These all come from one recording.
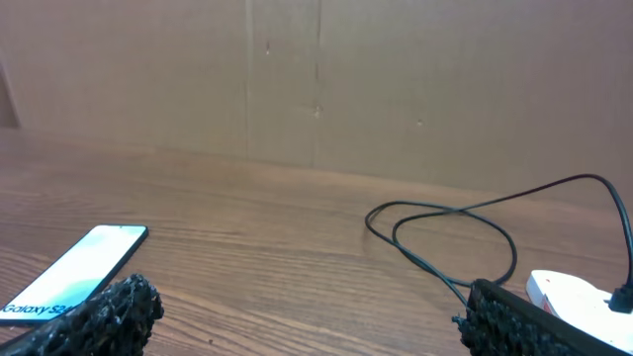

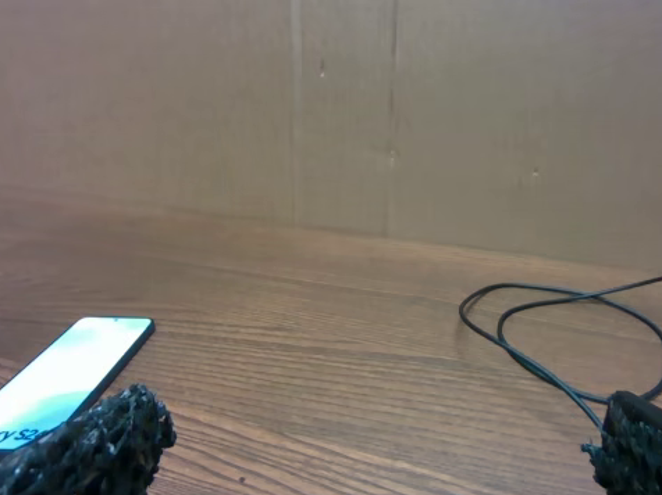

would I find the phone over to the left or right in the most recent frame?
left
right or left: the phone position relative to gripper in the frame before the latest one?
left
